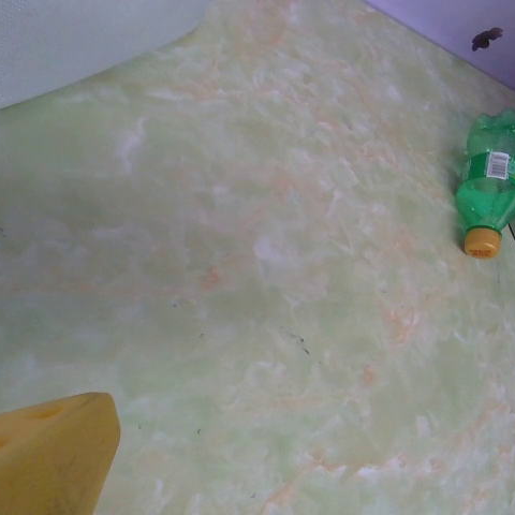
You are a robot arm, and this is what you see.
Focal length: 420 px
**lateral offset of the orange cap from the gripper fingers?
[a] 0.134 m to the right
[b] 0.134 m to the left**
a

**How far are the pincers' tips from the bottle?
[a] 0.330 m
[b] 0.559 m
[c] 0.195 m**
a

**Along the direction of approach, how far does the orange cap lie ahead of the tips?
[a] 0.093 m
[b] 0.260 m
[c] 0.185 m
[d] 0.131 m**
b

